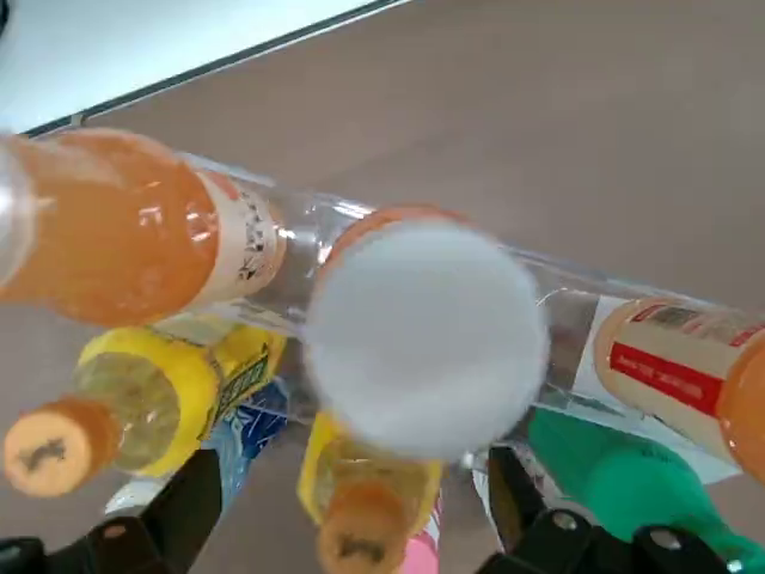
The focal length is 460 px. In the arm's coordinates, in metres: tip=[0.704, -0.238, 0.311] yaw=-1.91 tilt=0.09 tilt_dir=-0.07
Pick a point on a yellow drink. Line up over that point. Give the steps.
Yellow drink: pixel (360, 496)
Where the gripper would land: (383, 334)
Error right in the picture ≈ 0.000 m
Error up in the picture ≈ -0.021 m
Picture right, in the arm's axes = (cos(yaw), sin(yaw)) = (cos(-1.91), sin(-1.91)) = (-0.333, -0.943)
Picture up, in the arm's axes = (-sin(yaw), cos(yaw)) = (0.943, -0.333)
Move = error right × picture right + error up × picture up = 0.000 × (-0.333, -0.943) + (-0.021) × (0.943, -0.333) = (-0.020, 0.007) m
Goal = tip + move = (0.704, -0.238) + (-0.020, 0.007) = (0.684, -0.231) m
Length of the move = √((-0.020)² + 0.007²) = 0.021 m
Lined up to begin with (within 0.02 m)? 0.021 ≥ 0.02, so no
